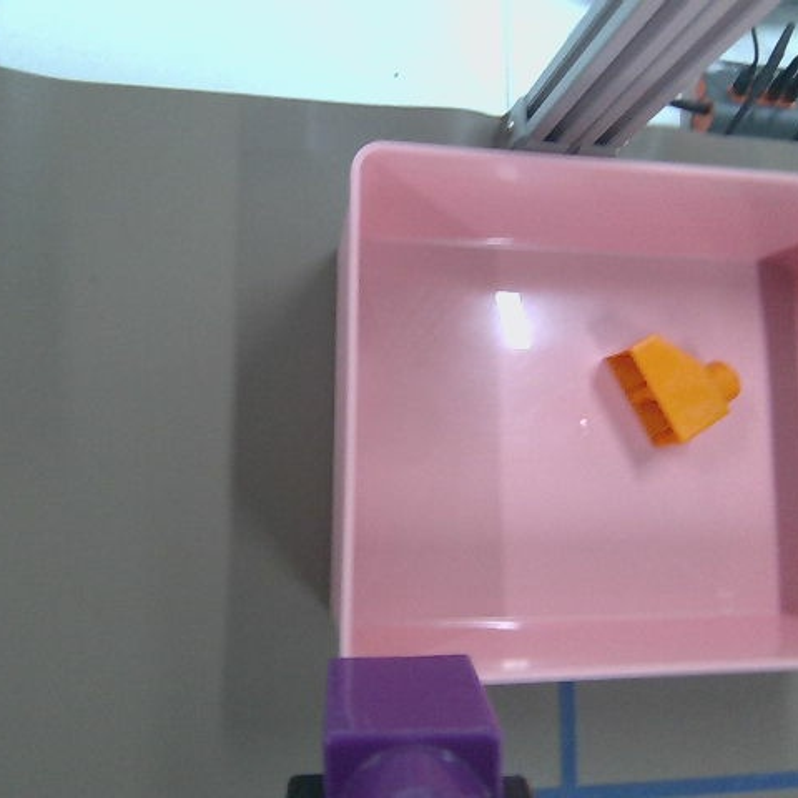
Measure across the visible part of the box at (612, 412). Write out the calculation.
Real size ≈ 24.7 cm
Edge pixels: (608, 677), (617, 162)
Size in pixels = sqrt((617 - 608)^2 + (677 - 162)^2) = 515 px
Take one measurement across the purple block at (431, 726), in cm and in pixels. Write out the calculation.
Real size ≈ 3.3 cm
Edge pixels: (326, 726), (497, 726)
Size in pixels = 497 - 326 = 171 px
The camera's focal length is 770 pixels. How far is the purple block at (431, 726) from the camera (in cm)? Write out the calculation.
Depth = focal length * real size / size in pixels = 770 * 3.3 / 171 = 14.9 cm
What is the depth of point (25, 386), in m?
0.421
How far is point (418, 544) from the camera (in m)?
0.443
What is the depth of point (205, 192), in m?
0.453
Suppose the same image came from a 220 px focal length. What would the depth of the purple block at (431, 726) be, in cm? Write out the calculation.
Depth = focal length * real size / size in pixels = 220 * 3.3 / 171 = 4.2 cm
